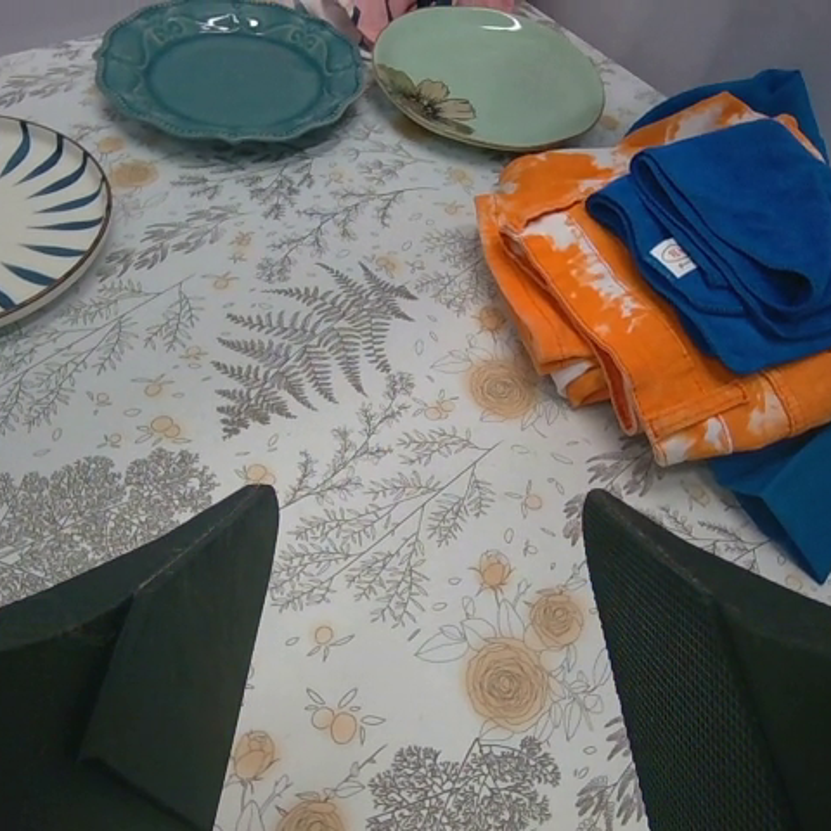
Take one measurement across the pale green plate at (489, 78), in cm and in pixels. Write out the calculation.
Actual size ≈ 19.6 cm
Edges: (375, 55), (602, 101)
Apparent size = √((602 − 375)² + (101 − 55)²) = 232 px
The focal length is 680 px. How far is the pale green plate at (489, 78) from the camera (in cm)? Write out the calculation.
Distance = focal length × actual size / apparent size = 680 × 19.6 / 232 = 57.4 cm
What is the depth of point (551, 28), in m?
0.675
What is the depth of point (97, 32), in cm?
57.5
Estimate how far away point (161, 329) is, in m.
0.400
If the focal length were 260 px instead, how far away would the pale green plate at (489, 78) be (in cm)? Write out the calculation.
Distance = focal length × actual size / apparent size = 260 × 19.6 / 232 = 22.0 cm
